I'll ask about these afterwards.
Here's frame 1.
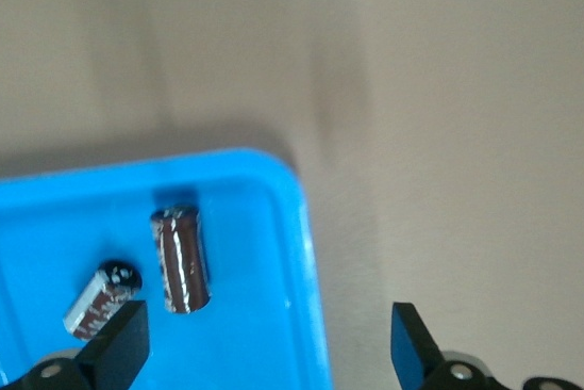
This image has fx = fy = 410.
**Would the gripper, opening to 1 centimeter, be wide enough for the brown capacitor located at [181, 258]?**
No.

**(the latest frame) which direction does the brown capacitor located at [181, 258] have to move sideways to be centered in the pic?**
right

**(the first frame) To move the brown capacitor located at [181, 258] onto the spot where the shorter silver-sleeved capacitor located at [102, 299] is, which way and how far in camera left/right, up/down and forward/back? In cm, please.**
5.7 to the left; 3.2 down; 2.1 forward

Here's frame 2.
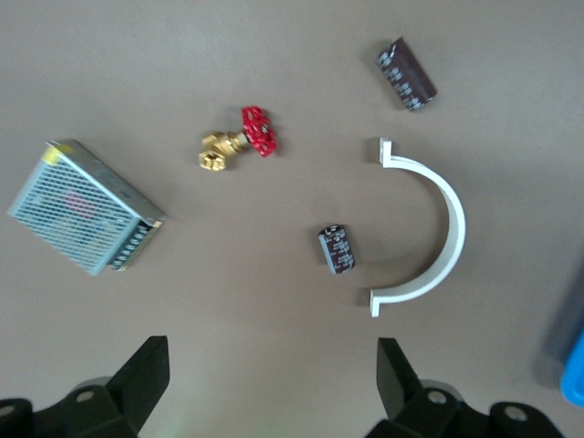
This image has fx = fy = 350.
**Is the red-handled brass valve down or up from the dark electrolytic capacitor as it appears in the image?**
down

